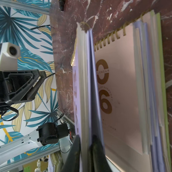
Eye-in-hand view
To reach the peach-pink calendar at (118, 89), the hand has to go right.
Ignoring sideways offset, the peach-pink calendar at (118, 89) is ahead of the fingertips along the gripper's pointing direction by 4.8 cm.
